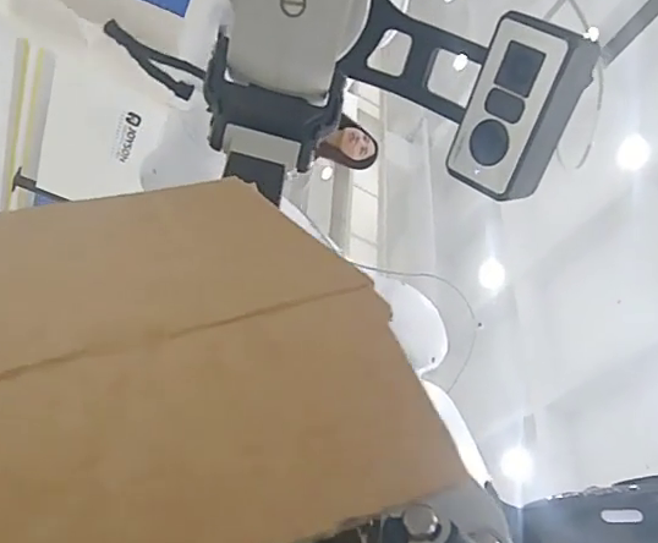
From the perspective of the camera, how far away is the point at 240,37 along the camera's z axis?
0.219 metres

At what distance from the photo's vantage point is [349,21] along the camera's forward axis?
0.714 ft

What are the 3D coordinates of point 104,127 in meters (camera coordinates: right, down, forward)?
(-1.403, -0.890, 3.865)

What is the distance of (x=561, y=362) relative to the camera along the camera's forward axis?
15.375ft

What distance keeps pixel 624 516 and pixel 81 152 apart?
4.100 metres

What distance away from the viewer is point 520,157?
0.816ft

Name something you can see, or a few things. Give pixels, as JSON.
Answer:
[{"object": "carton", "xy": [62, 437]}]

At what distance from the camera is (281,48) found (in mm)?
220

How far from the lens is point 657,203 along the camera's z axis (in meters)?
4.424

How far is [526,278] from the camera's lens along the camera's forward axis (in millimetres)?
5247

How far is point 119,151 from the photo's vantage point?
396.1cm

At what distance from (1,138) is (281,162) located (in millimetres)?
3730

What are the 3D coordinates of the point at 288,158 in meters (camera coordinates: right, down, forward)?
(-0.015, -0.040, 0.221)
